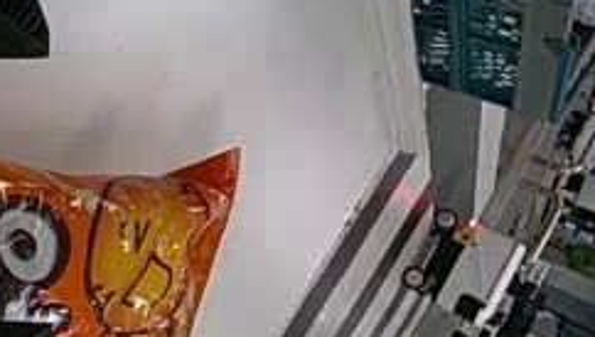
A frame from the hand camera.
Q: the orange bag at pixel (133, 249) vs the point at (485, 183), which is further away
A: The point at (485, 183)
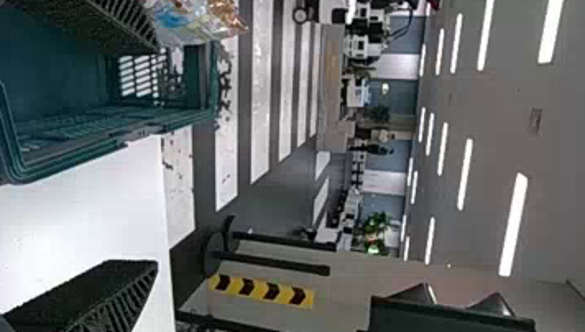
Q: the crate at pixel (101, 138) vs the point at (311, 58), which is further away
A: The point at (311, 58)
